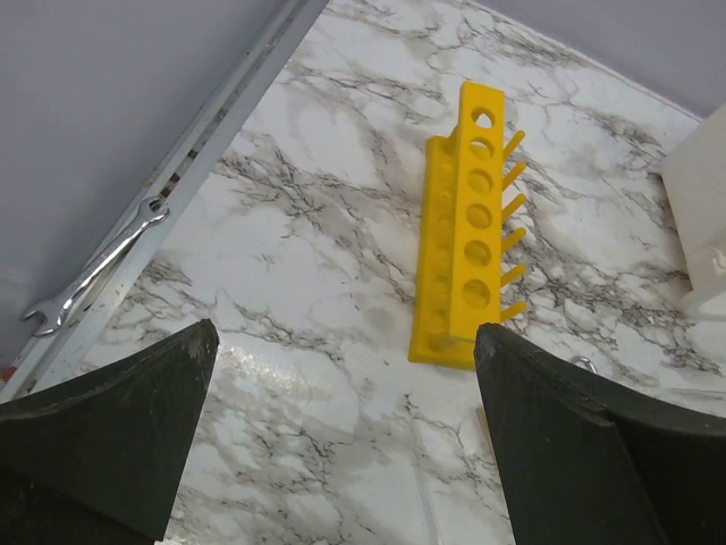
Input: The yellow holed rack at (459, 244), relative to the gripper: left side or right side? Return JSON.
Output: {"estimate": "right"}
Input: What distance along the pointing axis separates the jaws from the yellow holed rack in centimetres? Return JSON.
Output: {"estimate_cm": 15.1}
